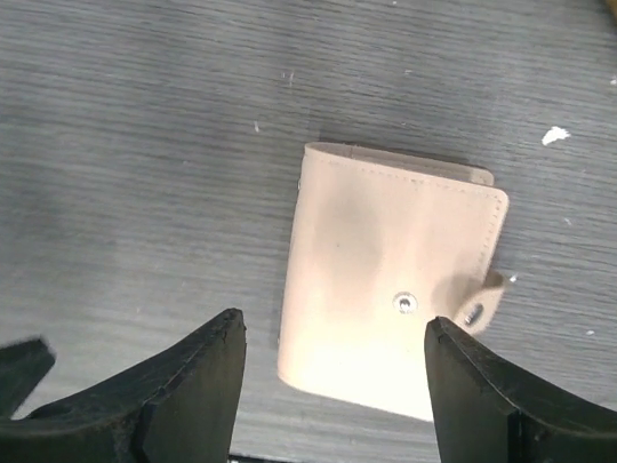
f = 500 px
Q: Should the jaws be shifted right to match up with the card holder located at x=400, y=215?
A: yes
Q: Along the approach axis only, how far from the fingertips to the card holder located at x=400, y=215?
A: 5.3 centimetres along the approach axis.
